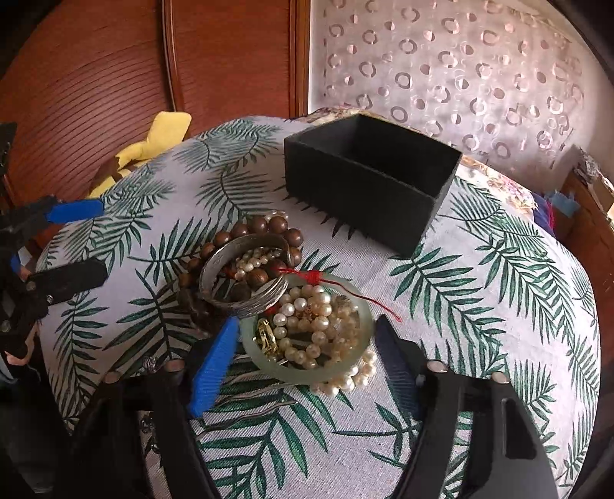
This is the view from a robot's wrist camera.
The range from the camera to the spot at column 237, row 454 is 9 cm.
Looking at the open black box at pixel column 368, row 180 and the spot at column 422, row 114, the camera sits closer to the open black box at pixel column 368, row 180.
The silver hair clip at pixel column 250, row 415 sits 10 cm from the camera.
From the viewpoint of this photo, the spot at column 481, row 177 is 86 cm away.
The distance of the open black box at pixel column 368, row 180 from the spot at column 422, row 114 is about 199 cm.
